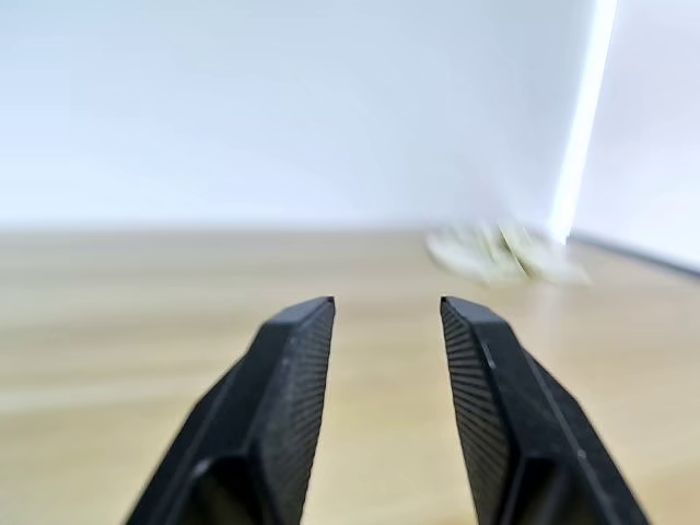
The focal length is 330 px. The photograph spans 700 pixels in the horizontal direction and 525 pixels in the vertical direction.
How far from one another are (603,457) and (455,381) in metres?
0.03

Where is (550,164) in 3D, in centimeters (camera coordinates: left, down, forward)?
(-47.6, -27.9, 79.8)

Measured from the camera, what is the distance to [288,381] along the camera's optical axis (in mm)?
63

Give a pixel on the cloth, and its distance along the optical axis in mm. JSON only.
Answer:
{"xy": [498, 251], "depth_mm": 646}

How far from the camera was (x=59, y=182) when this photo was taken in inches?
20.84

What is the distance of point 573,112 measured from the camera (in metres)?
0.76

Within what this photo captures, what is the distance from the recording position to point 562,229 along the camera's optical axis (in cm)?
81.9

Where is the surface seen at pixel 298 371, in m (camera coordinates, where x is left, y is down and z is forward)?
(0.011, 0.018, 0.067)

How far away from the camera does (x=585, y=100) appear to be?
0.74 m

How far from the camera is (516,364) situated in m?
0.07

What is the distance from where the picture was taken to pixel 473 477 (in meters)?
0.07

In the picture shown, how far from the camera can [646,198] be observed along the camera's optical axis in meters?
0.68
